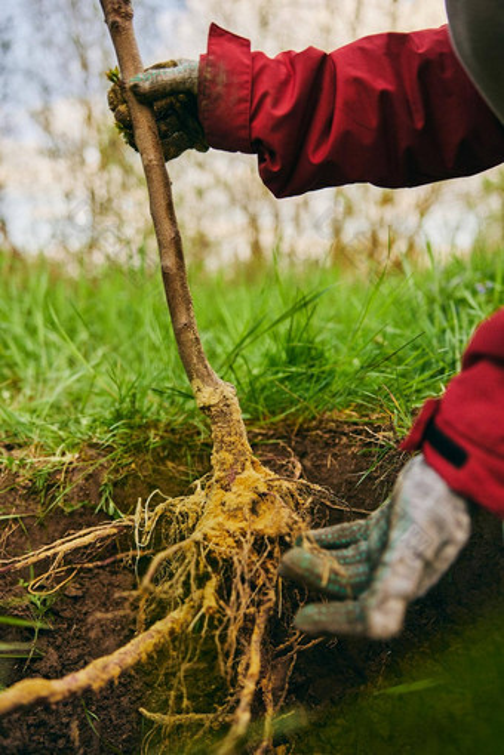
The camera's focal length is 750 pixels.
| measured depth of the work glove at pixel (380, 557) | 62.2 centimetres |
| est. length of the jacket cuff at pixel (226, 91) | 12.0 centimetres |
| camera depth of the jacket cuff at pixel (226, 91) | 73.6 centimetres |
